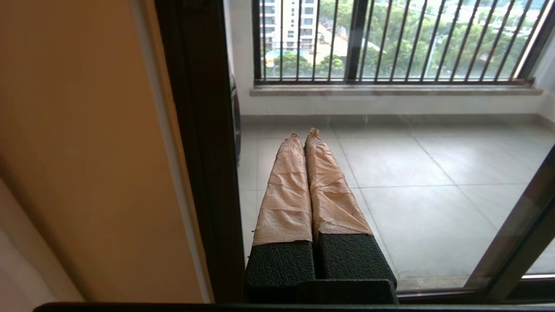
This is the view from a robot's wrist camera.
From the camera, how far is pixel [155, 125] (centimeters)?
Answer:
39.5 centimeters.
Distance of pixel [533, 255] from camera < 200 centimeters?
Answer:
Yes.
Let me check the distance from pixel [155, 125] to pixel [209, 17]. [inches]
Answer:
7.0 inches.
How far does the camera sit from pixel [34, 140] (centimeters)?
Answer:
36.0 centimeters.
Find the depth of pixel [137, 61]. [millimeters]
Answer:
343 millimeters.
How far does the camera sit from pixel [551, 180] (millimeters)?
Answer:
755 millimeters.
